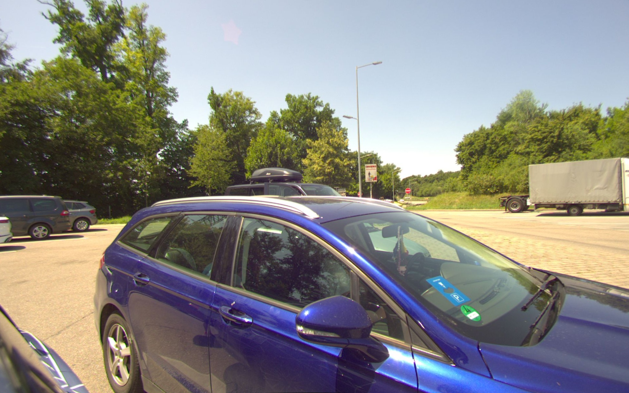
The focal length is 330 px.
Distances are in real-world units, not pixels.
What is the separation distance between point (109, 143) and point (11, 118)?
18.9 feet

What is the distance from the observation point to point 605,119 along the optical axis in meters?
39.1

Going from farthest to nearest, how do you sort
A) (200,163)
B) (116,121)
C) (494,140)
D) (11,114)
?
(494,140), (200,163), (116,121), (11,114)

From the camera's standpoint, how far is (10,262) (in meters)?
8.11

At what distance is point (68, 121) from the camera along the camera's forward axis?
2741 cm

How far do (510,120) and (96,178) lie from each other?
170 ft

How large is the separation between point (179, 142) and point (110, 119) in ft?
44.3

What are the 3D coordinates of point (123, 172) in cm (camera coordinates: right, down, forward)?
(-1435, -175, 2524)

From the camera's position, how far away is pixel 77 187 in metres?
26.7

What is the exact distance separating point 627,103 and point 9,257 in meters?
51.1

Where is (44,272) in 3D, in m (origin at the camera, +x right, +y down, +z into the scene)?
(-5.60, 1.58, 6.89)

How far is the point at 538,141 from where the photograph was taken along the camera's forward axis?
37.3 m

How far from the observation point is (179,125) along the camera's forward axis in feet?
143

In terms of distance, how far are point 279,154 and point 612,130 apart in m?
36.8

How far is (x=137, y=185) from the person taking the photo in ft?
93.7

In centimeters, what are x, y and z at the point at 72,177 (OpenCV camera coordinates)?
(-1740, -131, 2403)

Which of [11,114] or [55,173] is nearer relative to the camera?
[11,114]

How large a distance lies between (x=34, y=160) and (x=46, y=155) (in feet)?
5.75

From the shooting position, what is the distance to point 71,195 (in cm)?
2642

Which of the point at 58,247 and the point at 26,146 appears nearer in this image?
the point at 58,247

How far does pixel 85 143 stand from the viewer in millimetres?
29112

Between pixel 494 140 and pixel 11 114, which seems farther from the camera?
pixel 494 140

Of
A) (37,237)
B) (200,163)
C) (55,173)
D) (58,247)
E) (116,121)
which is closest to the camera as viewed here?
(58,247)
